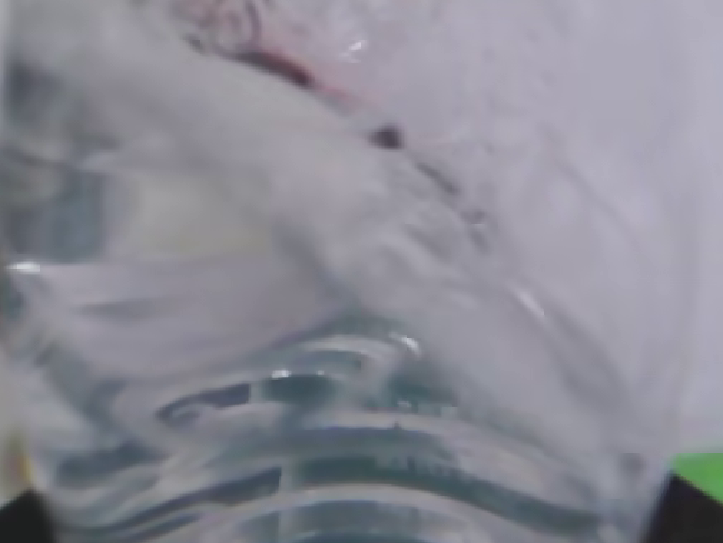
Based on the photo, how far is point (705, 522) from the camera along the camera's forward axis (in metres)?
0.072

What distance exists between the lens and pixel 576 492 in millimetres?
82

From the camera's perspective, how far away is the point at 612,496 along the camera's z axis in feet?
0.258

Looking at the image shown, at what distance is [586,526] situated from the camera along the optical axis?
0.245ft
